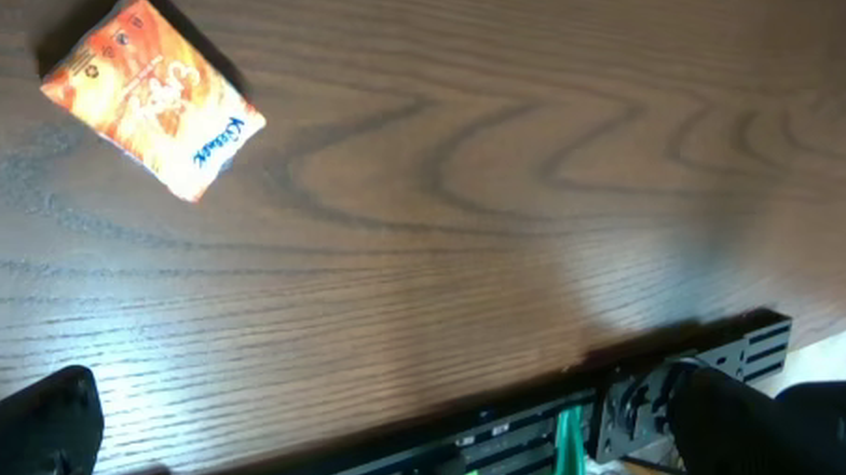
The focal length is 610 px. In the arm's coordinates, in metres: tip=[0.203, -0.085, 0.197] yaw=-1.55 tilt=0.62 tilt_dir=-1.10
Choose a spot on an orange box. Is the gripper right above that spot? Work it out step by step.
Orange box: at (135, 82)
Spot straight below the gripper: (127, 184)
Offset right in the image ≈ 0.000 m
Offset up in the image ≈ 0.045 m
Image right, in the arm's axes = (cos(yaw), sin(yaw)) = (cos(-1.55), sin(-1.55)) = (0.021, -1.000)
Image up, in the arm's axes = (-sin(yaw), cos(yaw)) = (1.000, 0.021)
Move = offset right × image right + offset up × image up = 0.000 × (0.021, -1.000) + 0.045 × (1.000, 0.021) = (0.045, 0.001) m
Goal = tip + move = (0.203, -0.085) + (0.045, 0.001) = (0.248, -0.084) m
Length of the move = √(0.045² + 0.001²) = 0.045 m
Lined up (within 0.02 m)? 0.045 ≥ 0.02, so no
